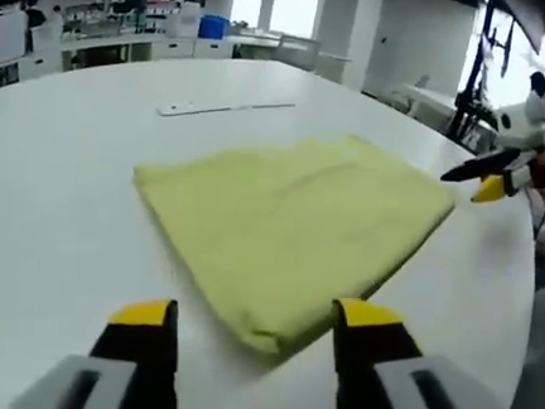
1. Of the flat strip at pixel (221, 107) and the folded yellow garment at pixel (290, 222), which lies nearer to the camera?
The folded yellow garment.
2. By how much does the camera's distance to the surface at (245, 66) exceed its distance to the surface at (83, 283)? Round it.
Around 76 cm.
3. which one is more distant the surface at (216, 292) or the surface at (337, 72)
The surface at (337, 72).
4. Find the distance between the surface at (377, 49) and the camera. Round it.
Around 437 cm.
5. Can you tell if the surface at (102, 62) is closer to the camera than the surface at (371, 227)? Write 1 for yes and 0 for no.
0
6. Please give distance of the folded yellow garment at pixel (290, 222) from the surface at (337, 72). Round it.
Around 429 cm.
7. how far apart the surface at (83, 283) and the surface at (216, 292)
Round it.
Around 10 cm.
